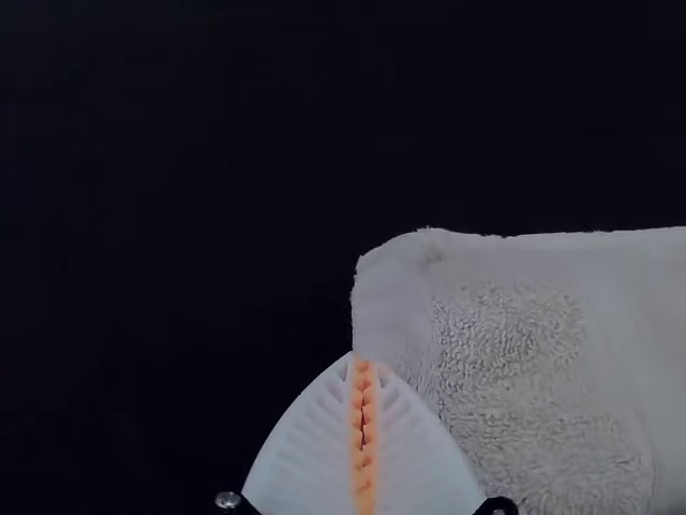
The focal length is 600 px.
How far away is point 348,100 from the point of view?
9.59 inches

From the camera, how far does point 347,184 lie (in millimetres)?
226

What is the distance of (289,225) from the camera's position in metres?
0.219

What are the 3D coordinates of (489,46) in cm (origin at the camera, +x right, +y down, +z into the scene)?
(5.6, -10.4, 25.7)

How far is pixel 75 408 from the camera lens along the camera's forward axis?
7.50 inches

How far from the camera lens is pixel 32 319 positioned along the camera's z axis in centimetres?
20.5

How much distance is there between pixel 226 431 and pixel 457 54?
7.44 inches

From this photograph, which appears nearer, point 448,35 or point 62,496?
point 62,496

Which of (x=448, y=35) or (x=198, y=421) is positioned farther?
(x=448, y=35)

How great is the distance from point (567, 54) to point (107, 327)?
238 millimetres

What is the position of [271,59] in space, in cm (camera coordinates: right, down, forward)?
(-4.5, -9.6, 25.6)

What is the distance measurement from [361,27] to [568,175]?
0.120m

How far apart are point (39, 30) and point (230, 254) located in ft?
0.729

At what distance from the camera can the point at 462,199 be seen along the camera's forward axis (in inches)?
8.76

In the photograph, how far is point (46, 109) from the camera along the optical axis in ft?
0.828

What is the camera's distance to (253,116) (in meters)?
0.242

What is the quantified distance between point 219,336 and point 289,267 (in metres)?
0.036

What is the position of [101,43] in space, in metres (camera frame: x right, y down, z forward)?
(-0.147, -0.123, 0.270)

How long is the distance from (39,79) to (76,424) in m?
0.194

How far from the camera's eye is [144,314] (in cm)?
20.6
